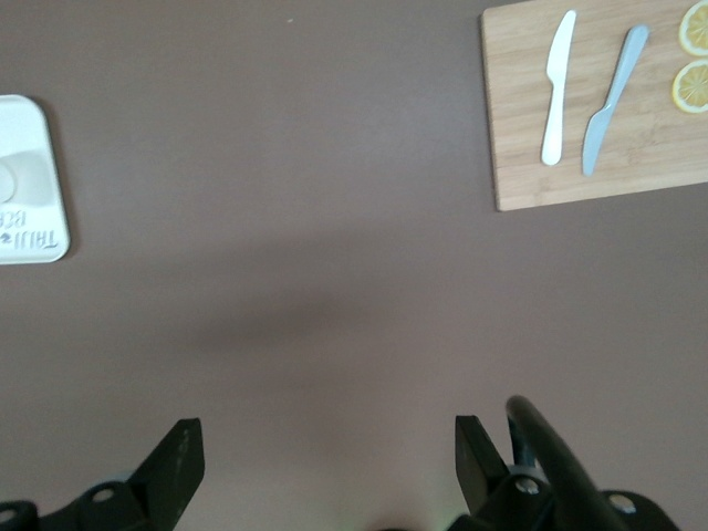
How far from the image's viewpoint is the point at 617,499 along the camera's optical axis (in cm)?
9.5

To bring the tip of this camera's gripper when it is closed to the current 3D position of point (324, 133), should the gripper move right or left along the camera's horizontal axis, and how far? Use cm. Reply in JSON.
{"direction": "left", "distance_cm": 3.0}

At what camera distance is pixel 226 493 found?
0.67m

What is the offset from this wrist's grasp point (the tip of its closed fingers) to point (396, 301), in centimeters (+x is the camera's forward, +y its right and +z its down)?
(42.6, 6.6, -1.3)

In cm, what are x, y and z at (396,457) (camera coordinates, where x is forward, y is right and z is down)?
(64.2, 6.0, 28.6)

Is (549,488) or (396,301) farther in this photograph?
(396,301)

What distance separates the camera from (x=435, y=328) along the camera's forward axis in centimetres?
59.5

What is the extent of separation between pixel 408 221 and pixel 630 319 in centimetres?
33.0

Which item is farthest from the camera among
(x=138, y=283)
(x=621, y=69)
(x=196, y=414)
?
(x=196, y=414)

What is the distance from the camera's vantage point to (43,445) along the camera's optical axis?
0.67m

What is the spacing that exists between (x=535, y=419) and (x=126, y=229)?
0.61 m

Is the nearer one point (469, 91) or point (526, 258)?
point (469, 91)

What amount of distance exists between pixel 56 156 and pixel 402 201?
469 millimetres

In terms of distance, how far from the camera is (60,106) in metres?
0.56

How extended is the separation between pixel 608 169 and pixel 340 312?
1.277 feet

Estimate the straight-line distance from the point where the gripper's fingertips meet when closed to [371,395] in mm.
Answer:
476

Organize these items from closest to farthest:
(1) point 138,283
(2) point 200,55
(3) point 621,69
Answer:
(3) point 621,69
(2) point 200,55
(1) point 138,283

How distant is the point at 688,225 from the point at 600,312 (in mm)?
155

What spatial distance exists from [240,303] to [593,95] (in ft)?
1.72

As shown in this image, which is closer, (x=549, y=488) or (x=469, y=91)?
(x=549, y=488)

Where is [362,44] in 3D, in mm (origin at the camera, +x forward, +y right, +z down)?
(523, 7, -274)

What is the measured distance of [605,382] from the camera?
599 mm

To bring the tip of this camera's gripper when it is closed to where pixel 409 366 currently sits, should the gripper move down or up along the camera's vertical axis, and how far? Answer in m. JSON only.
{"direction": "down", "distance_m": 0.082}

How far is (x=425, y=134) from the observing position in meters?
0.54

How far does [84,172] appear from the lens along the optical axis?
1.887ft

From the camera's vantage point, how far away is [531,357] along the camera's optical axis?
0.60 metres

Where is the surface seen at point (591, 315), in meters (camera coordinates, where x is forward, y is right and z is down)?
(0.579, 0.319, 0.066)
